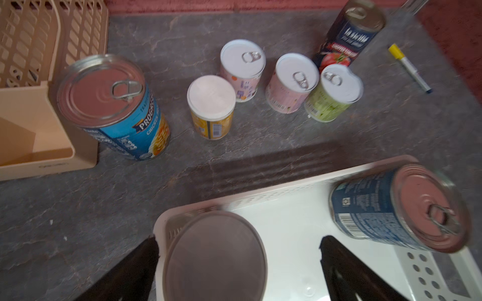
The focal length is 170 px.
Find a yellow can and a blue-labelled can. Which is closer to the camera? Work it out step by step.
Yellow can: at (211, 94), depth ≈ 23.1 cm
Blue-labelled can: at (106, 99), depth ≈ 17.4 cm
Depths: 17.4 < 23.1
Closer: blue-labelled can
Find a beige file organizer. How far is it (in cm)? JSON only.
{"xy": [49, 23], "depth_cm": 30.0}
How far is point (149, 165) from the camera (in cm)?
26.3
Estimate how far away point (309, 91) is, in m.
0.277
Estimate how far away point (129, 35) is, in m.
0.341
